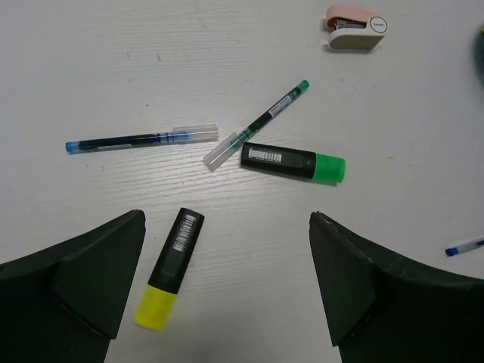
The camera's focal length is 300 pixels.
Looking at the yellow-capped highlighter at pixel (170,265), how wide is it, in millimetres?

~26 mm

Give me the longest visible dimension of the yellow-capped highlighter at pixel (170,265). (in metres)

~0.105 m

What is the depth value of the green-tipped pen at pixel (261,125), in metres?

~0.302 m

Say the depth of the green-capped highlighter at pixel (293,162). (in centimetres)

~29.1 cm

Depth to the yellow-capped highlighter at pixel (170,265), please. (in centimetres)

~25.8 cm

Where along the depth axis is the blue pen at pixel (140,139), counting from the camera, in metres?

~0.280 m

